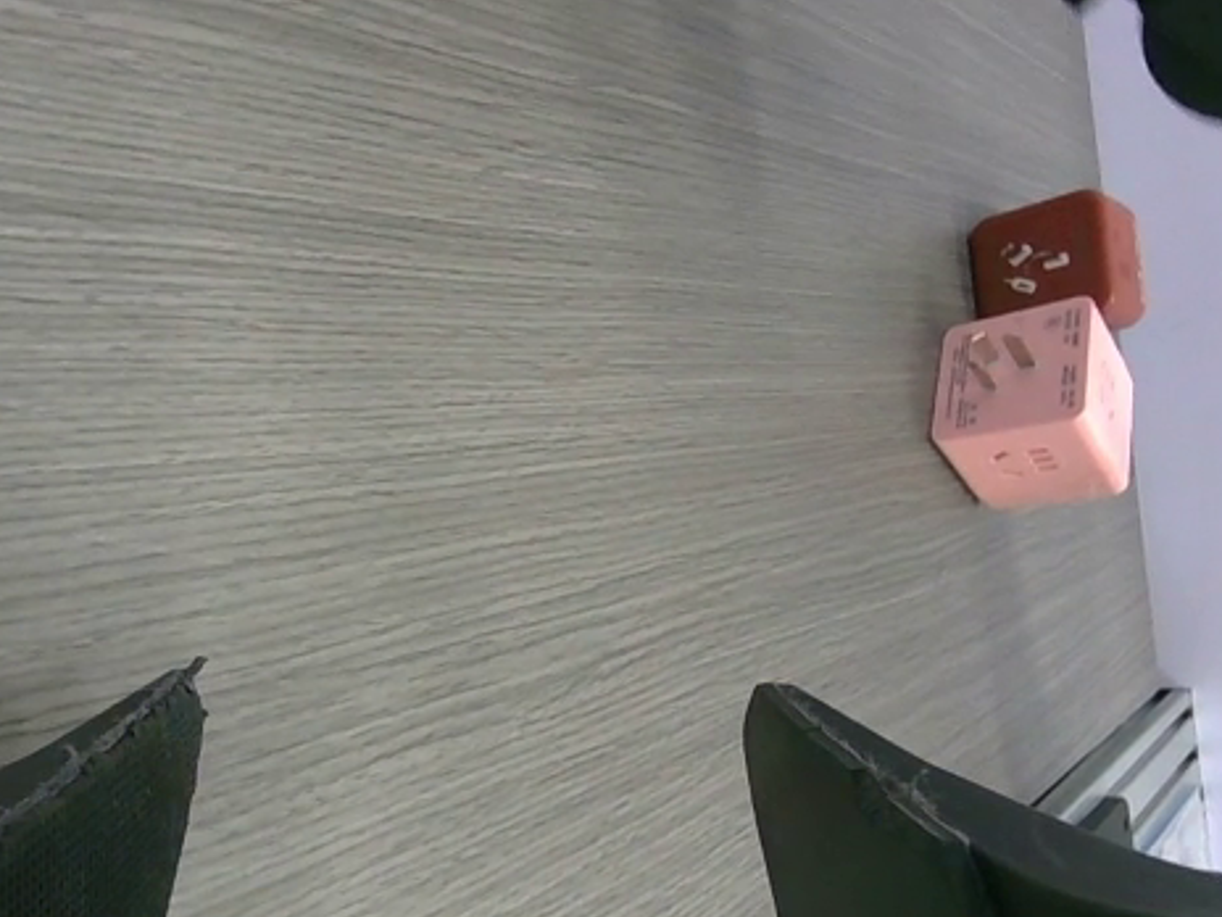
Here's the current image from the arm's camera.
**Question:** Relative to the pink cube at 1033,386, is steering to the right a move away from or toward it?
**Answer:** Toward

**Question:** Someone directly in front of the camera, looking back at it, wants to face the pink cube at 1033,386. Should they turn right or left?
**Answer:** Left

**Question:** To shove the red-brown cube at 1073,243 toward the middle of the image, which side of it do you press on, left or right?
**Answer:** Right

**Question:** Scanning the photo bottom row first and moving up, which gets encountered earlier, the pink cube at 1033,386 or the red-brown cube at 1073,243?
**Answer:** The pink cube

